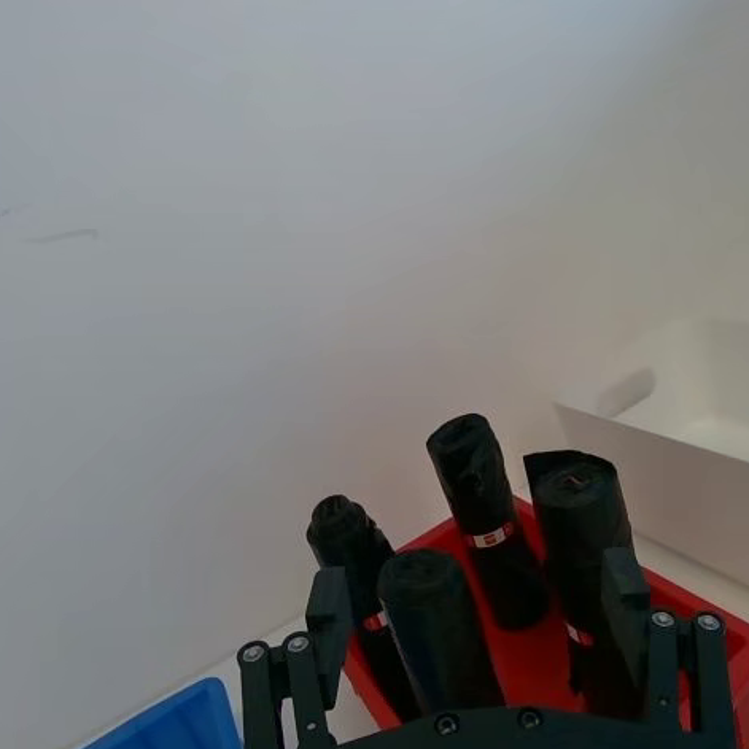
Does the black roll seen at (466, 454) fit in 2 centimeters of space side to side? nope
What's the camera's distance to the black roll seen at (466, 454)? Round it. 0.40 meters
